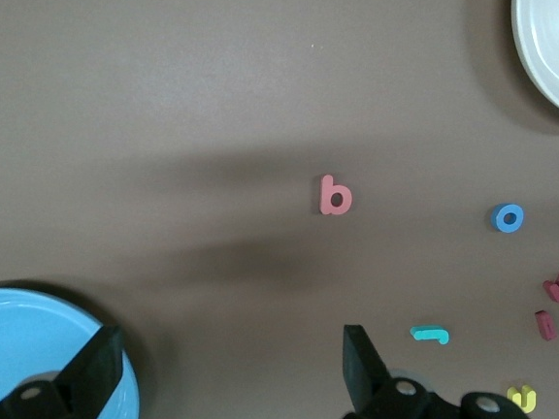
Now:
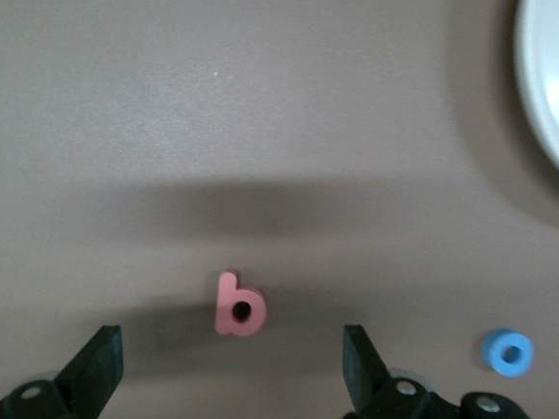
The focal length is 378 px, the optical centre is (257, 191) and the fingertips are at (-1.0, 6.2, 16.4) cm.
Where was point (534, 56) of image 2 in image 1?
[524, 12]
